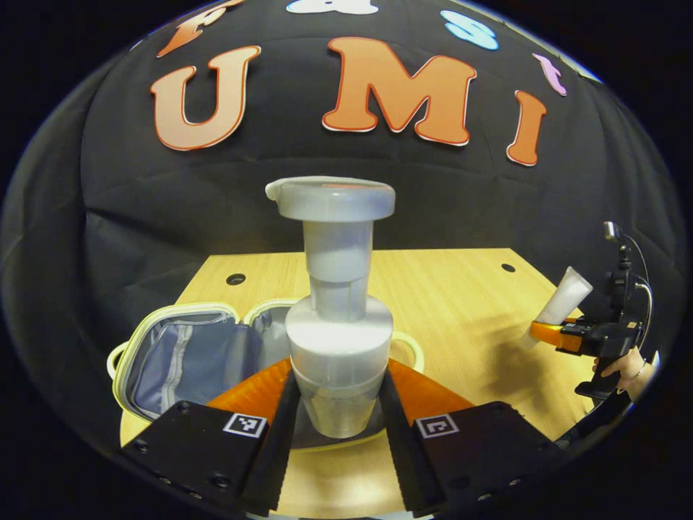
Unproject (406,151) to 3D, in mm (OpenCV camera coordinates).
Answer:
(153, -310, 509)

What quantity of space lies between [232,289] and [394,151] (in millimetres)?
588

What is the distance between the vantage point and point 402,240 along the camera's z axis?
72.7 cm

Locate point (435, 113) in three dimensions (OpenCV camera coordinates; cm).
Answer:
(22.1, -40.7, 42.8)

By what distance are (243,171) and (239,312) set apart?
1.287ft

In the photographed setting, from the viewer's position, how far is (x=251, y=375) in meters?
0.30

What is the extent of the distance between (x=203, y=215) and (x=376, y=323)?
2.158 feet

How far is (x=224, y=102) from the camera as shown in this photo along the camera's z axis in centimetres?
34.7

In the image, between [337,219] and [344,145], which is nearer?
[337,219]

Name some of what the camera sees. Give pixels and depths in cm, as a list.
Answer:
- pale pump bottle [338, 310]: 8.7 cm
- suitcase [189, 357]: 31.1 cm
- table [456, 289]: 59.2 cm

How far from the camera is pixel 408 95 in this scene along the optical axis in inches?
15.29

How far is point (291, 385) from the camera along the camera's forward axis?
0.10 meters

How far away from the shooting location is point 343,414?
0.11 metres

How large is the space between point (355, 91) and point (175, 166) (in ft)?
1.63

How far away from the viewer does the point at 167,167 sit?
1.434 ft

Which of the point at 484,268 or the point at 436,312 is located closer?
the point at 436,312

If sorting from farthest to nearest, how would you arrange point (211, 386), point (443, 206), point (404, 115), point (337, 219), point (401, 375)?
point (443, 206) → point (404, 115) → point (211, 386) → point (401, 375) → point (337, 219)

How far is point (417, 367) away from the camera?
303 millimetres
